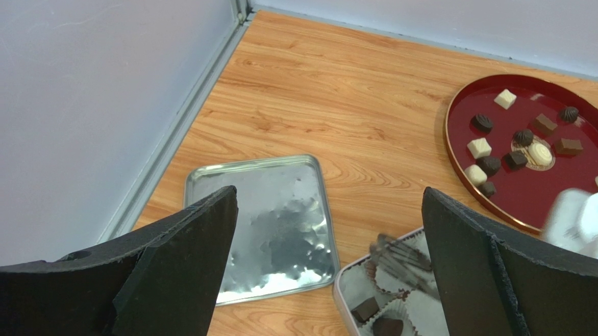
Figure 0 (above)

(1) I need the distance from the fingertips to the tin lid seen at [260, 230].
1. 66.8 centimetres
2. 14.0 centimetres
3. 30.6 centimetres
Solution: 3
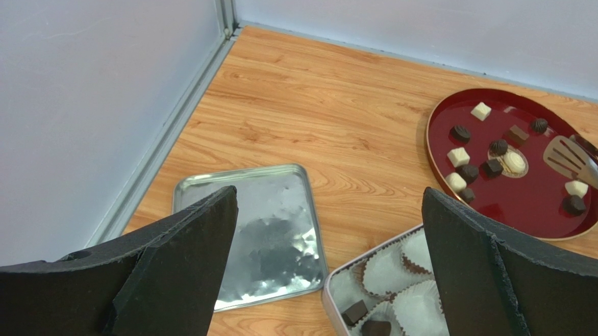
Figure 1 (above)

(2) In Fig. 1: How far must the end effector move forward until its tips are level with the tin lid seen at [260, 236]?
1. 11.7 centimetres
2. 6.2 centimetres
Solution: 1
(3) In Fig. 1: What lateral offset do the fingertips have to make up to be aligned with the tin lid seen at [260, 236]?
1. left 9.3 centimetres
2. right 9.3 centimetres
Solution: 1
